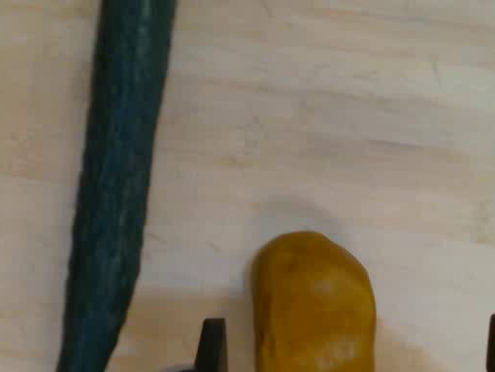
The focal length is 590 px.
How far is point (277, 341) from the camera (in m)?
0.267
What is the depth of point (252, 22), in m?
0.332
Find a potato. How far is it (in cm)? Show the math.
Pixel: (314, 308)
Edge pixels: (255, 334), (375, 326)
Size in pixels = √((375 − 255)² + (334 − 326)²) = 120 px
True size ≈ 5.6 cm
Distance = focal length × true size ÷ size in pixels = 590 × 5.6 ÷ 120 = 27.5 cm
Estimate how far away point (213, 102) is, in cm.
32.8
